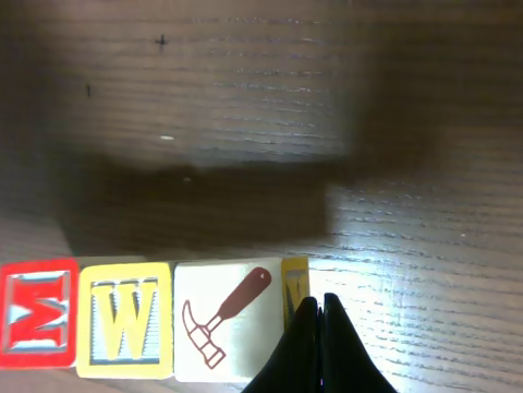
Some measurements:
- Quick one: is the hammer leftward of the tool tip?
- Yes
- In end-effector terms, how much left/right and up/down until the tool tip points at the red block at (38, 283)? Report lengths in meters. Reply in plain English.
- The offset is 0.073 m left and 0.010 m up.
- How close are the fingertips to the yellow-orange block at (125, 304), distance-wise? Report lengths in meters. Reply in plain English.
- approx 0.047 m
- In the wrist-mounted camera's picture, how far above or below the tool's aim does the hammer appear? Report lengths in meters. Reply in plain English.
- About 0.017 m up.
